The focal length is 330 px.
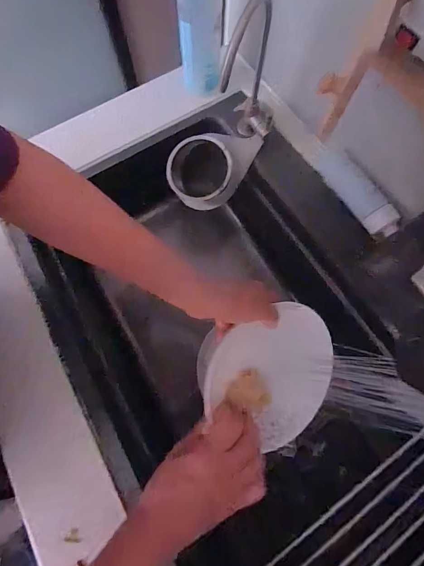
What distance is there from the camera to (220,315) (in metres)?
0.362

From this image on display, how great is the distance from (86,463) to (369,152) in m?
0.585

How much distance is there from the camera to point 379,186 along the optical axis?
0.450 meters

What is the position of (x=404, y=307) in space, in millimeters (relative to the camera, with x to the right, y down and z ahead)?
(257, 25, 462)

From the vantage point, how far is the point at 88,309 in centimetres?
61.2

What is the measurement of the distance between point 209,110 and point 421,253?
402 millimetres

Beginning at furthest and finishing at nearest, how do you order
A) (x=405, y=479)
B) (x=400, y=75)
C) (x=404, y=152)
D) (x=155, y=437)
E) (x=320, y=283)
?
(x=320, y=283), (x=155, y=437), (x=405, y=479), (x=404, y=152), (x=400, y=75)

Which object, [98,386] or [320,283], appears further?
[320,283]

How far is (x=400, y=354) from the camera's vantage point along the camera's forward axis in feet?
1.550

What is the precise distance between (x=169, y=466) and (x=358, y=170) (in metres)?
0.443

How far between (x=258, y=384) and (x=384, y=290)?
0.717 ft

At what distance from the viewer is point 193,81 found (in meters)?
0.510

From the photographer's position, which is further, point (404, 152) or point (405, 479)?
point (405, 479)

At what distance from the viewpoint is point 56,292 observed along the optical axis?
50.0 centimetres

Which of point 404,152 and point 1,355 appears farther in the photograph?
point 1,355

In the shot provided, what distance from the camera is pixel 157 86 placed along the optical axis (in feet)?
1.770

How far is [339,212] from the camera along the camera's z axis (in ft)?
1.641

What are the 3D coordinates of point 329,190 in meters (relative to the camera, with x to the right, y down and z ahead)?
(0.186, -0.151, 0.508)

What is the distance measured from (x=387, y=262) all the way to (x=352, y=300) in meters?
0.076

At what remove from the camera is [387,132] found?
0.399 m

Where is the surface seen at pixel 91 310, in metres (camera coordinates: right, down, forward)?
(-0.216, 0.039, 0.616)

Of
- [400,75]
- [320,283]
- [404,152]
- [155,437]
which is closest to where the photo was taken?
[400,75]
